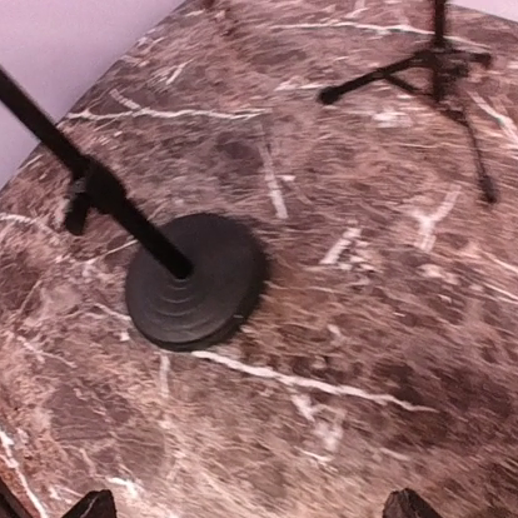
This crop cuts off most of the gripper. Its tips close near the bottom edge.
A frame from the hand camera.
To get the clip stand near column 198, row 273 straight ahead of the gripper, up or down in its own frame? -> For pointing at the clip stand near column 198, row 273, the required vertical shift in the end effector's frame is down.
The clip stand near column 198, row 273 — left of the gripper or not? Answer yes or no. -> yes
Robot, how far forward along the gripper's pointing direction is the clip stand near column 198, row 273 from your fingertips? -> The approach-axis offset between the TCP and the clip stand near column 198, row 273 is 22.9 cm.
